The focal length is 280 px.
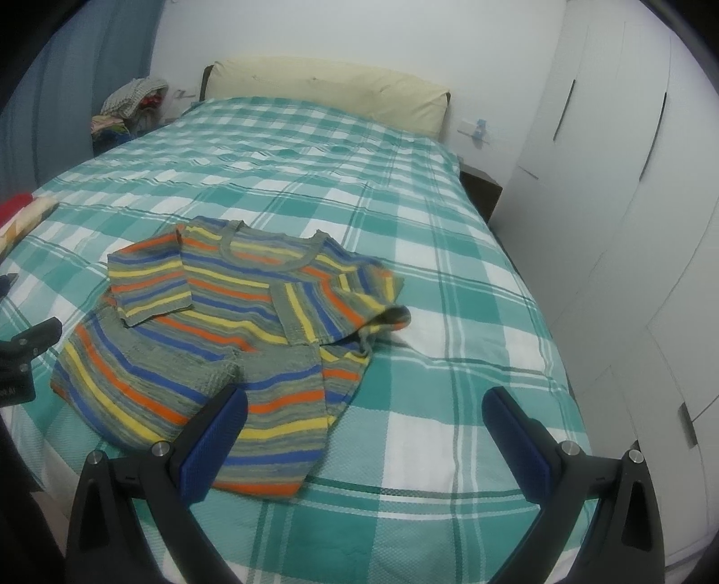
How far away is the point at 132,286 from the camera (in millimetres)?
274

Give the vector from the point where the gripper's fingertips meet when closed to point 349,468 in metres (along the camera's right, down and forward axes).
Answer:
(-0.013, 0.096, 0.076)

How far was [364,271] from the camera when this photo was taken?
378 millimetres

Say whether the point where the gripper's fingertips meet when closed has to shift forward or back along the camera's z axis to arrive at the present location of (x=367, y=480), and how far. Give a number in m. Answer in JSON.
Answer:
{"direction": "forward", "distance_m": 0.070}

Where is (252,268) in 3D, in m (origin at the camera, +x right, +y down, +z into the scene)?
(-0.153, -0.057, 0.358)

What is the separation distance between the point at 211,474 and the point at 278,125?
60.28 inches

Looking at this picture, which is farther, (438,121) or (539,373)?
(438,121)

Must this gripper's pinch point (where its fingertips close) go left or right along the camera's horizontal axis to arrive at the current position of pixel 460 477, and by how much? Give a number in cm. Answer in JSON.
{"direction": "right", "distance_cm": 8.9}

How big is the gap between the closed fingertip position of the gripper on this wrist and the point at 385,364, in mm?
166

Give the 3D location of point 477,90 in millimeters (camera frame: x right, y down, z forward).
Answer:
(748, -1443, 1267)

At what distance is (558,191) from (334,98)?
1363 millimetres

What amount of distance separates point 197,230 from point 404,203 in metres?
0.470

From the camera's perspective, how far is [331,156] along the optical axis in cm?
93.4

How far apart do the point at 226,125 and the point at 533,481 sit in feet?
5.456

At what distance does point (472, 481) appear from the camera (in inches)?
8.29

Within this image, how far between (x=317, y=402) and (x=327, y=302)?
148mm

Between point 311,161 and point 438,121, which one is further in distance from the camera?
point 438,121

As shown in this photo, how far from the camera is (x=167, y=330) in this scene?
250 millimetres

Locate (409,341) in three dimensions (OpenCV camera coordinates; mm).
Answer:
(54, 37, 326)

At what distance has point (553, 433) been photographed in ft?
0.844

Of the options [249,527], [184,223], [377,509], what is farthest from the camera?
[184,223]

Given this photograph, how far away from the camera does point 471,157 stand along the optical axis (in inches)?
63.51

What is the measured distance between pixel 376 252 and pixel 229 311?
252 mm

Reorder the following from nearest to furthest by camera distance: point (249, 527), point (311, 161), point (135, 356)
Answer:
point (249, 527) → point (135, 356) → point (311, 161)

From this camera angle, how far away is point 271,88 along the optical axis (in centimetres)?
119.8

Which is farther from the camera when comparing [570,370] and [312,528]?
[570,370]

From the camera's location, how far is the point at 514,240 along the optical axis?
5.129 ft
